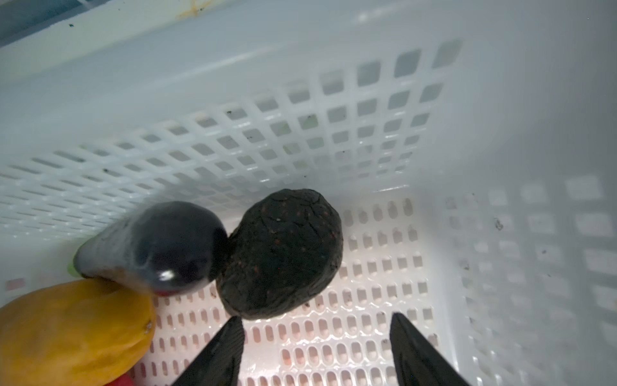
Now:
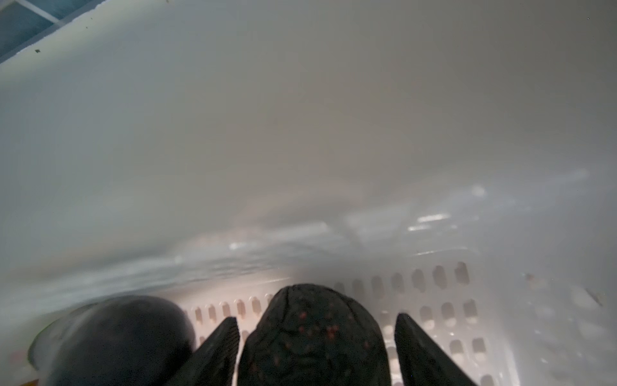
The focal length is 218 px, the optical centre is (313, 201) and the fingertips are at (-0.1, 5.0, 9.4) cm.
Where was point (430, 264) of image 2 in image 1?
[385, 200]
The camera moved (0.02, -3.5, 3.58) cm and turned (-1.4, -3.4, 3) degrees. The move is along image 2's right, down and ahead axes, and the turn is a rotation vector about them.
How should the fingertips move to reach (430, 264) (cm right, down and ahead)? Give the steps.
Match in image 1: (385, 200)
Lens distortion: small
Without the rotation = (385, 200) rotated by (1.4, 3.4, -3) degrees = (399, 190)
Disparity in y = 190 - 264 = -74 px
Pixels from centre = 190 - 201 = -11 px
Depth = (focal length · move down - pixels from centre · move ahead) / disparity = (218 · (-3.5) - (-11) · 3.58) / (-74) = (-763 - (-39.38)) / (-74) = -723.62 / (-74) = 9.8 cm
Right of the camera ≈ 5.2 cm
Down from the camera ≈ 2.6 cm
Offset = (right, down, depth) - fingertips = (5.2, 2.6, 9.8) - (-0.1, 5.0, 9.4) = (5.3, -2.4, 0.4) cm
Between the fingers? no
